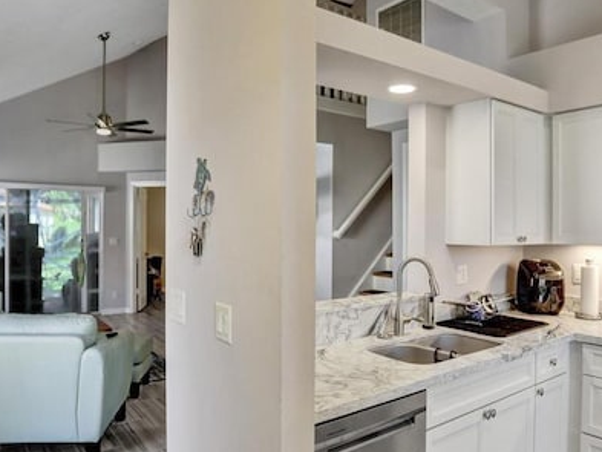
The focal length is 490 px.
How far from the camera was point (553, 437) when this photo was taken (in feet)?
8.99

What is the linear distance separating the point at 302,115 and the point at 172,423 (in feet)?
4.69

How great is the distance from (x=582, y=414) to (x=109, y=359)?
2853mm

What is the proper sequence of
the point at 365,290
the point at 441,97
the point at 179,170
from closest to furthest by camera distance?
1. the point at 179,170
2. the point at 441,97
3. the point at 365,290

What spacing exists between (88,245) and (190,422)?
7045 mm

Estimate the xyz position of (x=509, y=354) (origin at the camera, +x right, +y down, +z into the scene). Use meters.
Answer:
(0.99, 0.61, 2.37)

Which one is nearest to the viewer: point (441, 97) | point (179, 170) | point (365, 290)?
point (179, 170)

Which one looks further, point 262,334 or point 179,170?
point 179,170

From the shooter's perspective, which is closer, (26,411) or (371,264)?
(26,411)

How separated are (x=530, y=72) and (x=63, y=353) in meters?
3.56

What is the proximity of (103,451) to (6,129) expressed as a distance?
5982 mm

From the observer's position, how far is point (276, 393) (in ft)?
4.66

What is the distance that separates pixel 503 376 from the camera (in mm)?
2392

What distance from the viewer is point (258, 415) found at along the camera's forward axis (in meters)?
1.50

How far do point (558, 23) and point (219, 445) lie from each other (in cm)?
350

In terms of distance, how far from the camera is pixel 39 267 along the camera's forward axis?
784 centimetres

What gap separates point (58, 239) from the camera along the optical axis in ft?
26.3

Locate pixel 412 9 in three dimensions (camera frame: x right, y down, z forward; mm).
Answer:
(955, -1854, 4188)

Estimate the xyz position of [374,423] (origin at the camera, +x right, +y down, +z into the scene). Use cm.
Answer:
(27, 72, 182)

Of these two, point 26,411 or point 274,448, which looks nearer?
point 274,448

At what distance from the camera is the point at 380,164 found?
19.6 feet

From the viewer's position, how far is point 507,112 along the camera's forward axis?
3.01 metres

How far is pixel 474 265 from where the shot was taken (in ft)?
11.0
